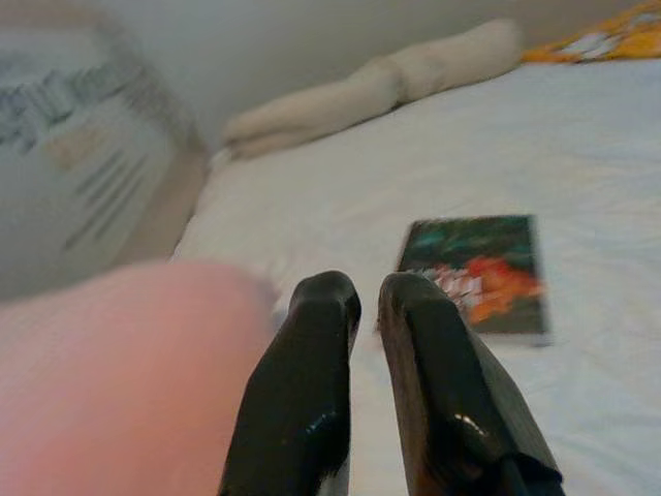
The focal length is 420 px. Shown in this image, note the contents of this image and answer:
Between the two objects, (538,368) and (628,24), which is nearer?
(538,368)

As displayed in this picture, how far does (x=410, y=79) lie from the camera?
1.11 m

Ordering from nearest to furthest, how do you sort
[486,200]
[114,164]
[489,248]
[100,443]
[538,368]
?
[100,443], [538,368], [489,248], [486,200], [114,164]

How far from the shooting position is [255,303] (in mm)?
349

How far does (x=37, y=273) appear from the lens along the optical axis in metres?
0.46

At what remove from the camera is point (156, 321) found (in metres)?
0.28

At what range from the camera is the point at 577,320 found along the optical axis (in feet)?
1.15

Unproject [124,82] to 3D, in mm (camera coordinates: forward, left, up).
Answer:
(942, 469, 372)

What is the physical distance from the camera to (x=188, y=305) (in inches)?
11.86

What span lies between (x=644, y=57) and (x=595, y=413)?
3.068 feet

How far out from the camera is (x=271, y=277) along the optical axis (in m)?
0.56

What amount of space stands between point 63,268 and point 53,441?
373mm

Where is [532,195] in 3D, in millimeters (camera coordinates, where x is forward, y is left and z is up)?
(548, -256, 68)

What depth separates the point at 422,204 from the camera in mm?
615

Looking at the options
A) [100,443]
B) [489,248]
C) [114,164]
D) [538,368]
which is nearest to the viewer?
[100,443]

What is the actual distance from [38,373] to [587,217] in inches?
20.47

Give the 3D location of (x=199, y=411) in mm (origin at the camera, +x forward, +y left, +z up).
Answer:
(222, 71, -85)

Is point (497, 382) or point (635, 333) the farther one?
point (635, 333)

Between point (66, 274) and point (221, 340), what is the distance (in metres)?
0.34

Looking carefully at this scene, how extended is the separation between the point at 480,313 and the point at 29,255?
475 mm

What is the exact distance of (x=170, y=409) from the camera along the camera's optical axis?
0.22 metres

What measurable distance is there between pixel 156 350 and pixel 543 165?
1.878 feet

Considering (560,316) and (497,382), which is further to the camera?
(560,316)
